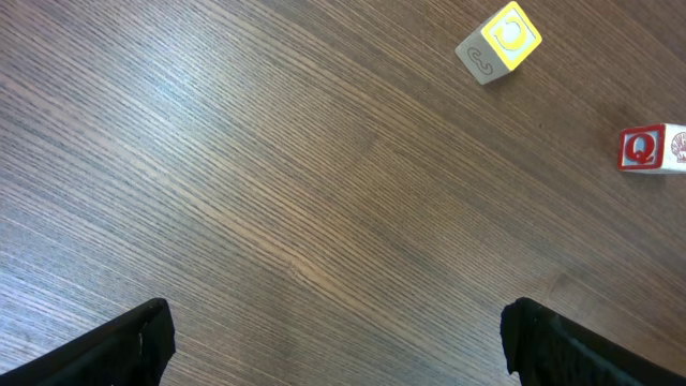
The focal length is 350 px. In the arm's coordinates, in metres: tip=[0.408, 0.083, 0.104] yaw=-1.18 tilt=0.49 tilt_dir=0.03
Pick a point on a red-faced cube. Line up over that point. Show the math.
Red-faced cube: pixel (654, 144)
Where the gripper would land: (307, 249)
Offset right in the image ≈ 0.226 m
Offset up in the image ≈ 0.068 m
Image right, in the arm's axes = (cos(yaw), sin(yaw)) = (cos(-1.18), sin(-1.18)) = (0.381, -0.925)
Image up, in the arm's axes = (-sin(yaw), cos(yaw)) = (0.925, 0.381)
Move = offset right × image right + offset up × image up = 0.226 × (0.381, -0.925) + 0.068 × (0.925, 0.381) = (0.149, -0.183) m
Target = tip + move = (0.408, 0.083) + (0.149, -0.183) = (0.557, -0.100) m
Distance to move = √(0.149² + (-0.183)²) = 0.236 m
Already lined up (within 0.02 m)? 0.236 ≥ 0.02, so no
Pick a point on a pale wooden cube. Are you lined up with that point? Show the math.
Pale wooden cube: pixel (506, 38)
Where the gripper would land: (307, 249)
Offset right in the image ≈ 0.111 m
Offset up in the image ≈ 0.124 m
Image right, in the arm's axes = (cos(yaw), sin(yaw)) = (cos(-1.18), sin(-1.18)) = (0.381, -0.925)
Image up, in the arm's axes = (-sin(yaw), cos(yaw)) = (0.925, 0.381)
Move = offset right × image right + offset up × image up = 0.111 × (0.381, -0.925) + 0.124 × (0.925, 0.381) = (0.157, -0.055) m
Target = tip + move = (0.408, 0.083) + (0.157, -0.055) = (0.565, 0.028) m
Distance to move = √(0.157² + (-0.055)²) = 0.166 m
Lined up (within 0.02 m)? 0.166 ≥ 0.02, so no
